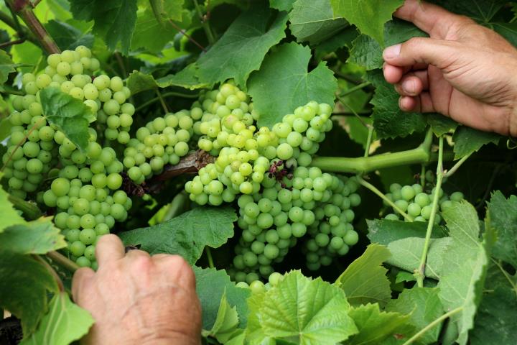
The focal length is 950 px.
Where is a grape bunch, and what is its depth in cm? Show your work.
Pixel: (418, 202)
Opposite edges: (385, 203), (462, 199)
Apparent size = √((462 - 385)² + (203 - 199)²) = 77 px
Physical size ≈ 7.6 cm
Depth = focal length · physical size / apparent size = 950 · 7.6 / 77 = 93.8 cm
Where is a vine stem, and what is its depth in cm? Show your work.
Pixel: (431, 218)
Opposite edges: (418, 286), (441, 136)
Apparent size = √((441 - 418)² + (286 - 136)²) = 152 px
Physical size ≈ 13.6 cm
Depth = focal length · physical size / apparent size = 950 · 13.6 / 152 = 85.0 cm
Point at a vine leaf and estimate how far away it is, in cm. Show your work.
Pixel: (186, 233)
Opposite edges: (124, 243), (236, 218)
Apparent size = √((236 - 124)² + (243 - 218)²) = 115 px
Physical size ≈ 10.8 cm
Depth = focal length · physical size / apparent size = 950 · 10.8 / 115 = 89.2 cm
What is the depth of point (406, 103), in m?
0.95
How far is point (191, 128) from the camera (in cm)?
95.2
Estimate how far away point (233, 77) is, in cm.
94.9
